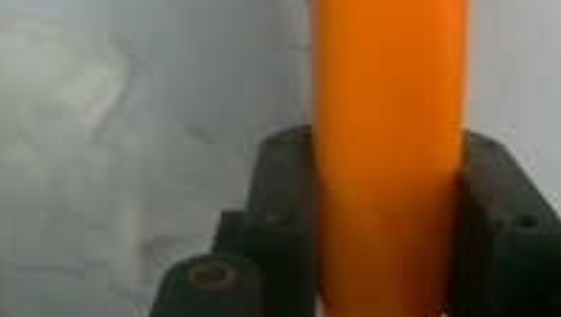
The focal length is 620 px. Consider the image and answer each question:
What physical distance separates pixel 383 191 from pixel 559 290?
27mm

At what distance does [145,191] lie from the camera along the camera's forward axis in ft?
0.549

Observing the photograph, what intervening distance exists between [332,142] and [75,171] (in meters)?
0.099

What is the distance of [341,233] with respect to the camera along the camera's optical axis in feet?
0.294

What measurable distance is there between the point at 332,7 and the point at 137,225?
103 millimetres

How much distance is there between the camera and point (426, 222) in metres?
0.088

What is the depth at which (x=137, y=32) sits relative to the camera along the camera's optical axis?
0.170 meters

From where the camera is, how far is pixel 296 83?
0.179 meters

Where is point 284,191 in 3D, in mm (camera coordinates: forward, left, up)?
(85, -1, -4)

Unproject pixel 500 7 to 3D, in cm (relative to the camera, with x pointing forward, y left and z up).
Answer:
(19.5, -7.2, 4.9)

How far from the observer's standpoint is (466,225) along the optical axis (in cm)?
8.5

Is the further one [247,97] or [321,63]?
[247,97]

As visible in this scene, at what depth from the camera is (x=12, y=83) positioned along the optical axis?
6.43 inches

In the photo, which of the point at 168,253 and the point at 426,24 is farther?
the point at 168,253

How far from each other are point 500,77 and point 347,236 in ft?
0.413

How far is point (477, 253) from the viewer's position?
0.261 ft

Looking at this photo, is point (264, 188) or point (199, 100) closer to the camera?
point (264, 188)
